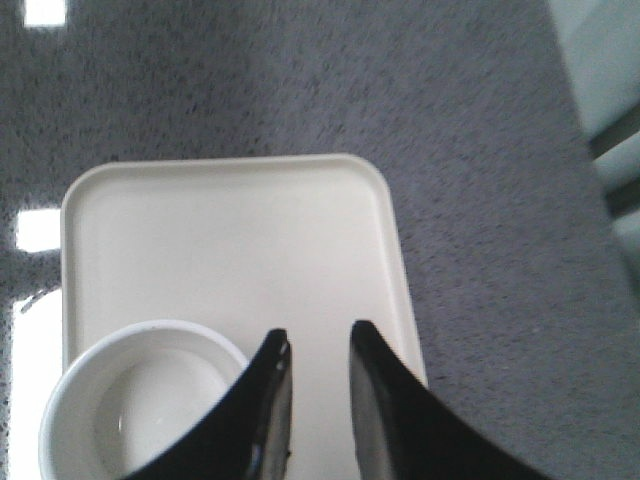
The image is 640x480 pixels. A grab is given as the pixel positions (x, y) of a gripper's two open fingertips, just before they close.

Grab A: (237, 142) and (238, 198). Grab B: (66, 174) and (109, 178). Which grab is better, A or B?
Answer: A

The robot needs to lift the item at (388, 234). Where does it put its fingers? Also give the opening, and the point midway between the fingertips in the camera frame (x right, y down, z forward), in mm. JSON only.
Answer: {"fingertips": [[235, 150], [239, 189]], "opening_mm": 30, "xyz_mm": [-57, -42, 352]}

